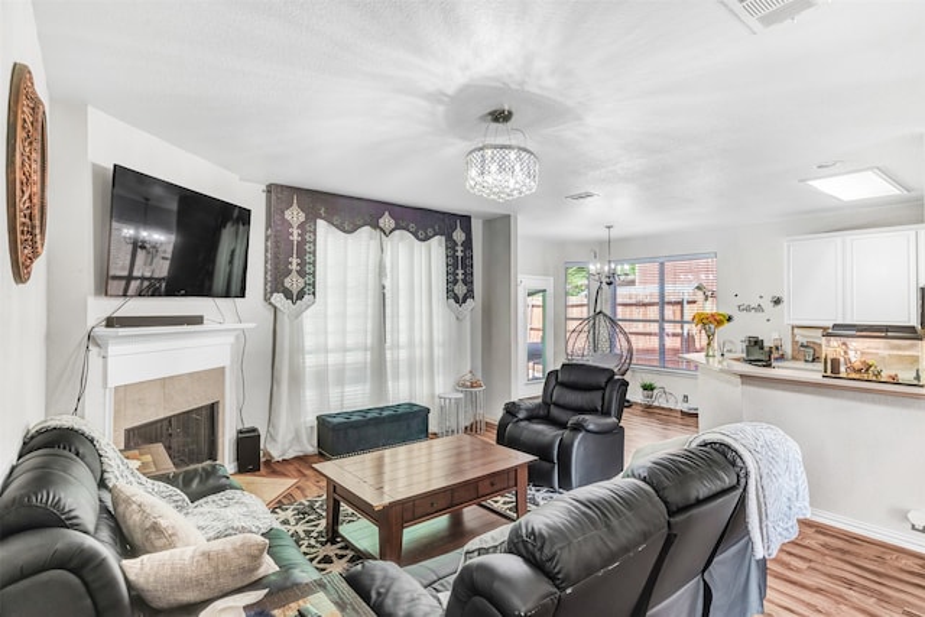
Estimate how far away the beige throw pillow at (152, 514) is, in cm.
154.2
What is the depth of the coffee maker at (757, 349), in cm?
410.2
